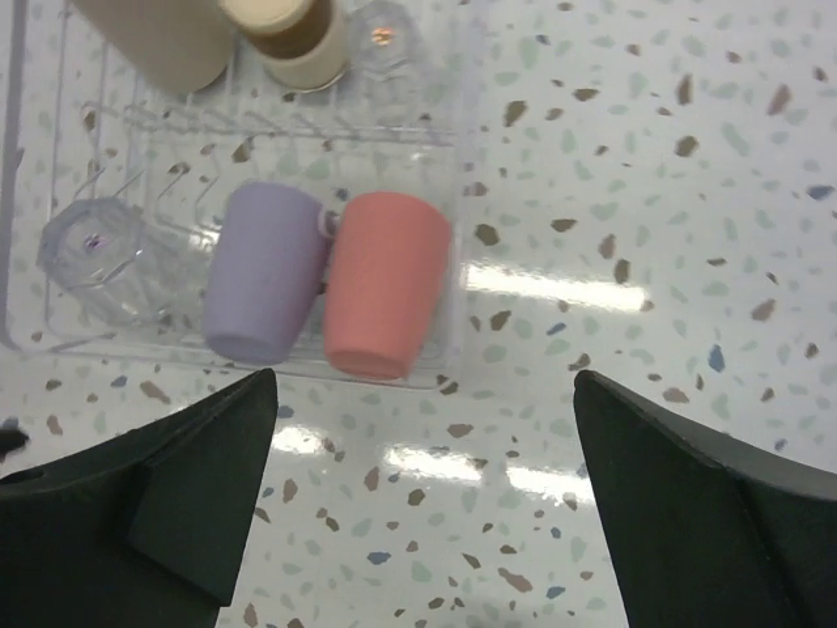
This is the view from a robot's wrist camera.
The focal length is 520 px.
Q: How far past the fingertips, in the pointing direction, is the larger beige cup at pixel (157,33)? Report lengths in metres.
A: ~0.296 m.
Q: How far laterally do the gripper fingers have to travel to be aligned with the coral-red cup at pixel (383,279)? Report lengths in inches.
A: 1.0 in left.
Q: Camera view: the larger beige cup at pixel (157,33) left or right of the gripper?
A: Left.
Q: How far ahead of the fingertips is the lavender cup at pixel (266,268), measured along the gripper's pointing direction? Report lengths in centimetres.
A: ~14.7 cm.
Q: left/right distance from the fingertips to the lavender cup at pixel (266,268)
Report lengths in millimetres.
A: 99 mm left.
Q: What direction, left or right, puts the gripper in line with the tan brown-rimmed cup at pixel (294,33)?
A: Left.
